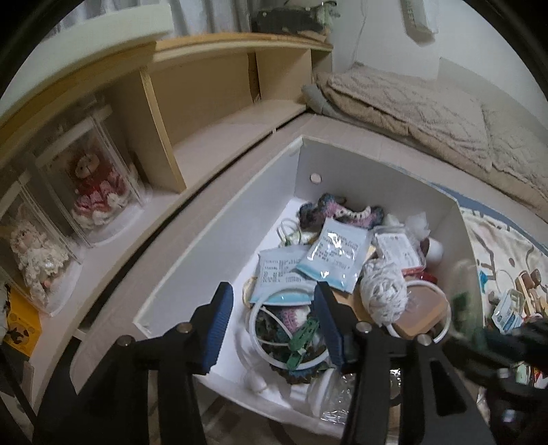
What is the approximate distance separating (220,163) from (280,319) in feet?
1.164

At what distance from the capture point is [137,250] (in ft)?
1.015

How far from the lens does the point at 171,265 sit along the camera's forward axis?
292mm

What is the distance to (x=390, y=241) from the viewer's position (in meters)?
0.244

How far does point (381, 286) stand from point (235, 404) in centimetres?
17.8

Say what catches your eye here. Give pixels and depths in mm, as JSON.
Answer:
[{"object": "bed", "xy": [428, 103], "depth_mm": 483}, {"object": "white storage box", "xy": [219, 240], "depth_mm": 176}, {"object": "dark green clip", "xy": [303, 342], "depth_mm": 152}, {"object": "white yarn ball", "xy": [385, 291], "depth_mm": 155}, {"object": "wooden shelf", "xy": [219, 137], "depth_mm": 523}]

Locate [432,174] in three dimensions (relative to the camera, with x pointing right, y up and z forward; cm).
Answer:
(44.2, 16.1, 43.5)

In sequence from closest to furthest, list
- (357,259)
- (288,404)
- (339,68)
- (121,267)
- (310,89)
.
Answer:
(288,404), (357,259), (121,267), (310,89), (339,68)

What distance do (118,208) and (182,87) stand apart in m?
0.410

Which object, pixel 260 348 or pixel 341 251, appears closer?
pixel 260 348

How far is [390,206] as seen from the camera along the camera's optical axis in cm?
28.1

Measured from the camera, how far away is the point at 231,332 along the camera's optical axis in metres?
0.207

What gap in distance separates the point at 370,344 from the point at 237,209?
0.155m

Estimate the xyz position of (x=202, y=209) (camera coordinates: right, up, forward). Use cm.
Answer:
(-12.8, 4.3, 37.1)

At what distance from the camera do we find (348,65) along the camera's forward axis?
0.747m

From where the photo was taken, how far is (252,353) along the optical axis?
7.42 inches

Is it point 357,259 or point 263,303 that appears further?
point 357,259

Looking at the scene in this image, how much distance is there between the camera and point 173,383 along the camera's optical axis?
0.047 meters
